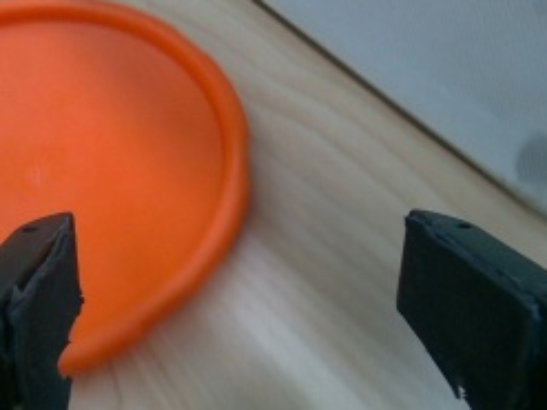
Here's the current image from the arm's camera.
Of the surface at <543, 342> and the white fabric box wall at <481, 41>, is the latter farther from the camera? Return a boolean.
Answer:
True
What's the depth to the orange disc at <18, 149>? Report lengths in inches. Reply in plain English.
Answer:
The depth is 6.5 inches.
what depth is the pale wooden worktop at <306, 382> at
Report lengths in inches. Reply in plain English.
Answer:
5.6 inches, roughly.
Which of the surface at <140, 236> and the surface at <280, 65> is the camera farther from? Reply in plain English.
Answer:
I think the surface at <280, 65>.
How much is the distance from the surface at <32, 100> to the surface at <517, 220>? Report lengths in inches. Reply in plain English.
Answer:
Roughly 7.1 inches.
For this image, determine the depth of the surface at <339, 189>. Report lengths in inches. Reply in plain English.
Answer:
Looks like 6.8 inches.
